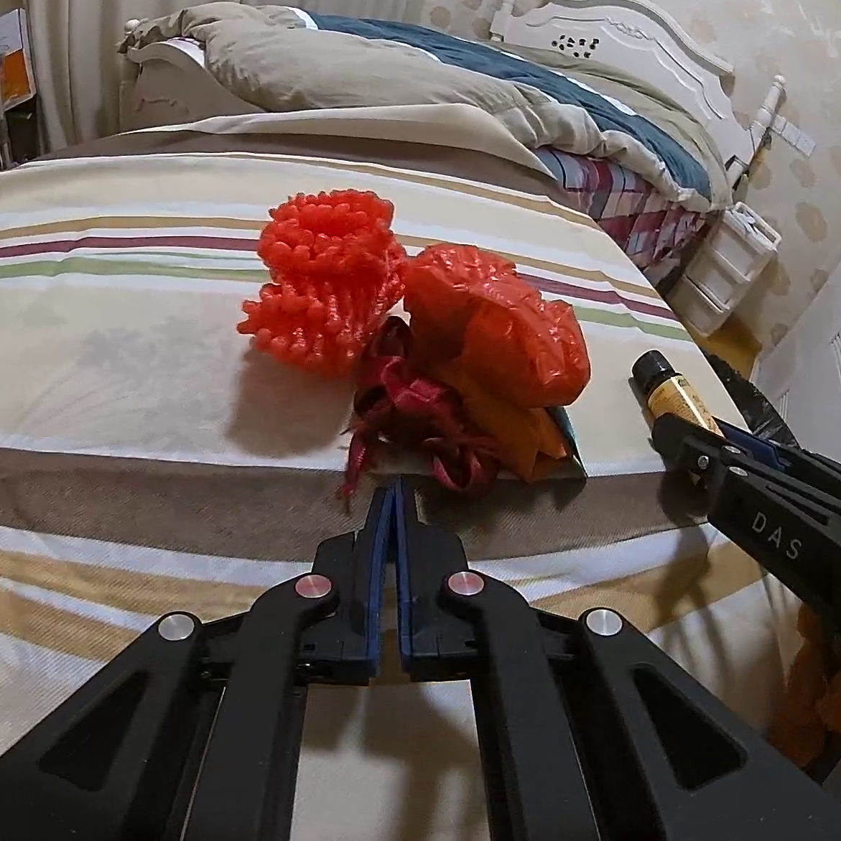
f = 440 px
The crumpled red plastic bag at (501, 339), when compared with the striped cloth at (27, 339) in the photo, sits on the right.
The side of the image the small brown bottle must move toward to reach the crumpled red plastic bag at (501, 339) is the left.
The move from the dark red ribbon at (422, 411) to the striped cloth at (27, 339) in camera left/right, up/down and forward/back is 158 mm to the left, 27 mm up and 3 mm forward.
